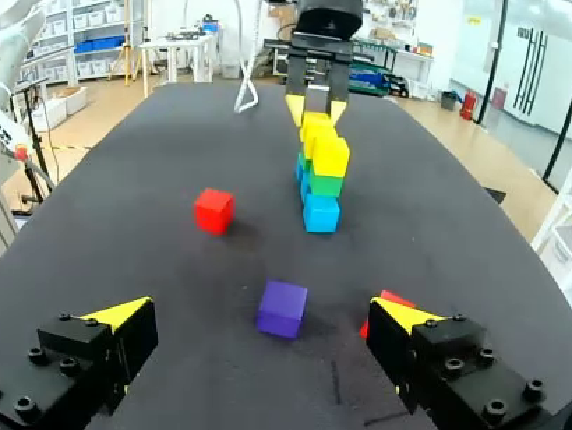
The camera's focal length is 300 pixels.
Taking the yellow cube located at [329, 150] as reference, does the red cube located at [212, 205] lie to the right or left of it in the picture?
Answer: Left.
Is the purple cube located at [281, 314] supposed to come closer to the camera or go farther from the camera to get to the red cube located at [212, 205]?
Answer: Farther.
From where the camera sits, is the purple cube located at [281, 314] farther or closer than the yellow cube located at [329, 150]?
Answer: Closer.
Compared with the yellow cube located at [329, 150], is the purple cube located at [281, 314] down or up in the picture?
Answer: Down.
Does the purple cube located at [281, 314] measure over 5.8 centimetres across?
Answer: No.
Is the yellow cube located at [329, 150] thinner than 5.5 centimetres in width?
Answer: Yes.
